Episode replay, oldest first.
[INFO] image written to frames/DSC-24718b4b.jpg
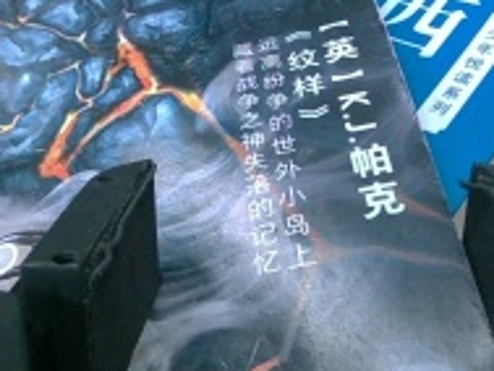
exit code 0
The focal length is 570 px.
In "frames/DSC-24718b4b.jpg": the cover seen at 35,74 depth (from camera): 0.147 meters
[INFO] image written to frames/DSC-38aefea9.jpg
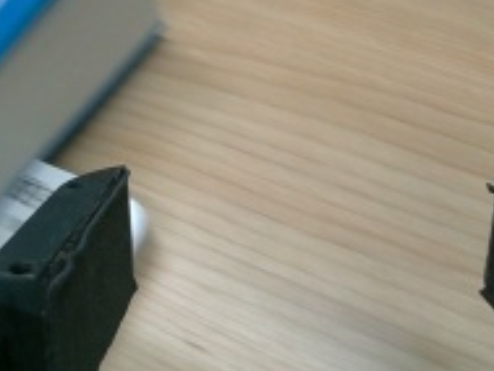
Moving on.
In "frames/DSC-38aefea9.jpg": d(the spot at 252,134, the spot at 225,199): 0.024 meters
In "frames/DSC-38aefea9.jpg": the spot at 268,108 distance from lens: 0.175 meters
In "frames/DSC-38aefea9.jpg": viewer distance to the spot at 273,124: 0.171 meters
